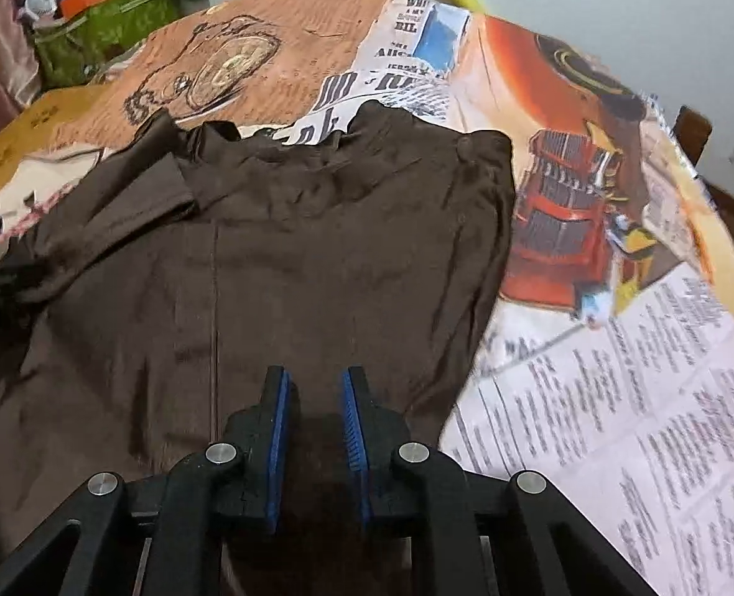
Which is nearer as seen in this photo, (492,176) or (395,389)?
(395,389)

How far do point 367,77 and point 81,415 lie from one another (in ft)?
1.002

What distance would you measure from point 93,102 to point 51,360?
64.2 centimetres

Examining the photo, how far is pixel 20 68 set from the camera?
2.988 feet

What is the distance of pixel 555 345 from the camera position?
131 mm

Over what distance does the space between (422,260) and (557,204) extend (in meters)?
0.076

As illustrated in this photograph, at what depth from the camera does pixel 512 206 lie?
0.146 meters

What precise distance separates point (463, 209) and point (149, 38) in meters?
0.679

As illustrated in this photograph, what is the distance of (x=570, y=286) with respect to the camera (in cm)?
14.1

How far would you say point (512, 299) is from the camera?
0.141 meters

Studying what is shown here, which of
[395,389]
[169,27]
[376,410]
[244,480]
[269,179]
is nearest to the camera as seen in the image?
[244,480]

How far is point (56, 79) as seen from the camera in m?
1.046

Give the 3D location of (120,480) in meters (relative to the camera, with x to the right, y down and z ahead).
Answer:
(-0.049, 0.038, 0.060)

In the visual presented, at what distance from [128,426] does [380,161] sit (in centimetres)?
15.7

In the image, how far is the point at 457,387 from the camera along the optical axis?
124 millimetres

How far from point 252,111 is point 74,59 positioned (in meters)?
1.441

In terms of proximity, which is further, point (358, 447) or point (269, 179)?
point (269, 179)

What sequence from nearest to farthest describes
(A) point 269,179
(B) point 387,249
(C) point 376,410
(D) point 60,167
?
1. (C) point 376,410
2. (B) point 387,249
3. (A) point 269,179
4. (D) point 60,167

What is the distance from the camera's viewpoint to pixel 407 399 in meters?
0.117

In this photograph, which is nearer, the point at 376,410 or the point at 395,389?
the point at 376,410

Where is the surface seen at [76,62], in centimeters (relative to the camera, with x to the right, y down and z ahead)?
(-110.1, -94.2, 96.7)

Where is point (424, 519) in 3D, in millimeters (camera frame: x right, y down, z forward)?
(12, 40, 61)

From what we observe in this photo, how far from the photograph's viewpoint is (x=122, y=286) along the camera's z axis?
13.5 cm
